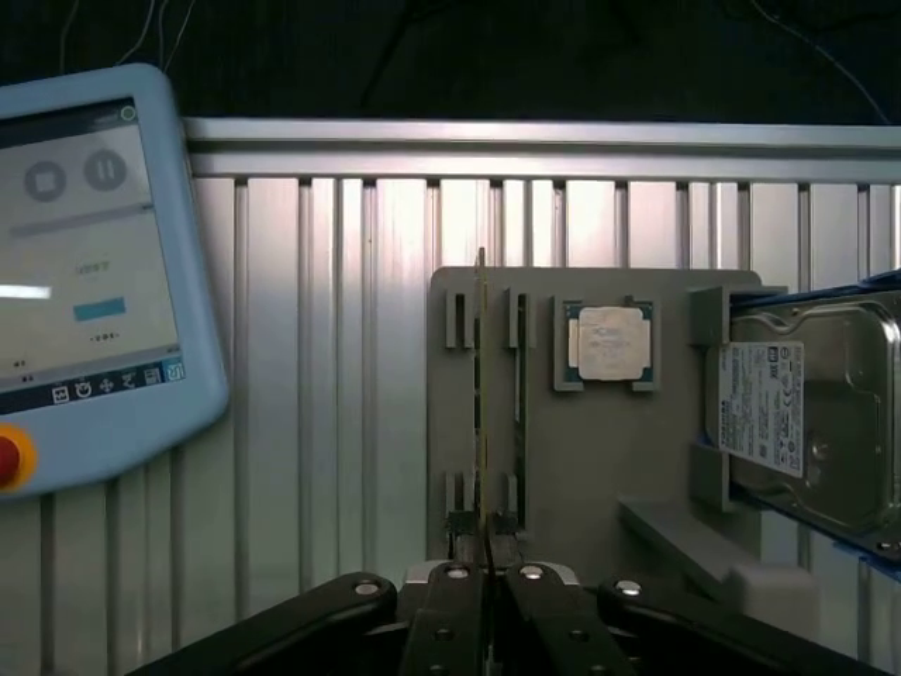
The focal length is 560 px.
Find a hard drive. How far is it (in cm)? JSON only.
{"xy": [818, 359], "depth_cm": 23.7}
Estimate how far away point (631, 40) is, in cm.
117.9
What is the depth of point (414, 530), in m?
0.343
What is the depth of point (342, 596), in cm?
9.6
